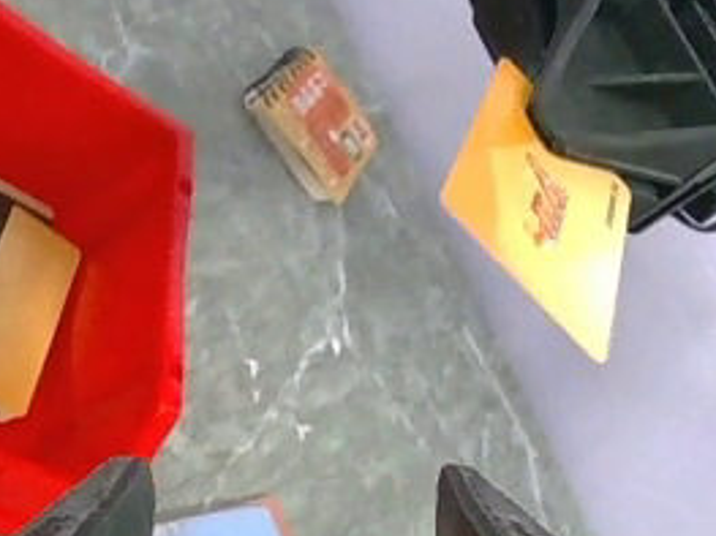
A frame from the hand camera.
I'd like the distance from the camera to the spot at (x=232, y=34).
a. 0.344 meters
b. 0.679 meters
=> b. 0.679 meters
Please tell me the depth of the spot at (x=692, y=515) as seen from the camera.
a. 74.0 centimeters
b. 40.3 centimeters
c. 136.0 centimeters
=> a. 74.0 centimeters
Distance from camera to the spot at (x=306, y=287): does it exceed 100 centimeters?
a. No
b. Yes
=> a. No
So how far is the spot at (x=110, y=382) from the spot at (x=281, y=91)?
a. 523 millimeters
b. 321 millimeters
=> b. 321 millimeters
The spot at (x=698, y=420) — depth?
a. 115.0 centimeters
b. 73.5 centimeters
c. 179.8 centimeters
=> b. 73.5 centimeters
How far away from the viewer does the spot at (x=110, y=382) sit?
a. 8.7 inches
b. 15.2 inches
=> b. 15.2 inches
